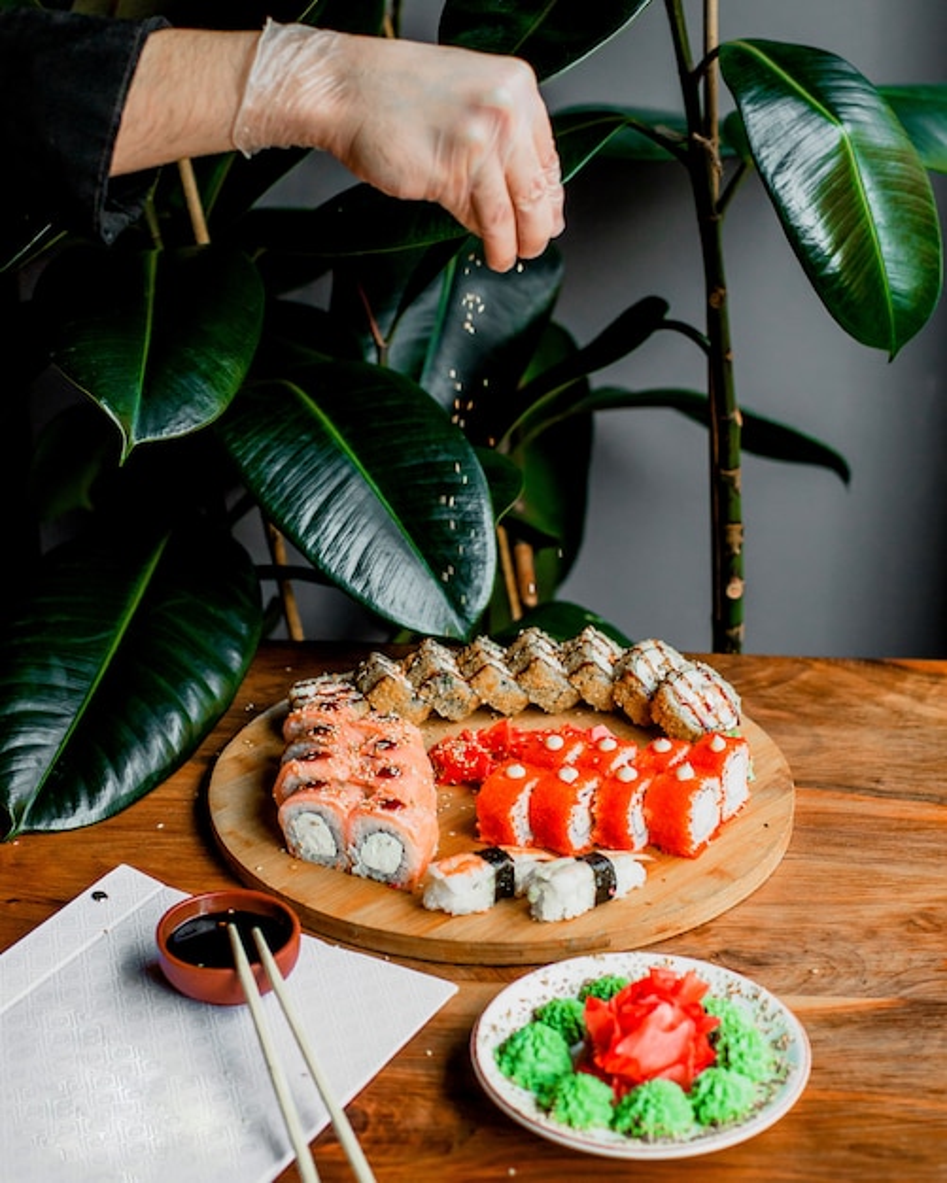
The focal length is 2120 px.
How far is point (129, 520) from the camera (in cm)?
135.9
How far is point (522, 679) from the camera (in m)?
1.316
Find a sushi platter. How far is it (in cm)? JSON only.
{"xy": [458, 832], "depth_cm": 118.8}
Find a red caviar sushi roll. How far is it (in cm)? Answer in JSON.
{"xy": [683, 809], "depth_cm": 114.0}
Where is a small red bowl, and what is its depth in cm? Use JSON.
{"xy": [212, 942], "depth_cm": 105.5}
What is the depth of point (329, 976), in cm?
106.7
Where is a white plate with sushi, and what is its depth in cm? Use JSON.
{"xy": [626, 1142], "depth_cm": 92.6}
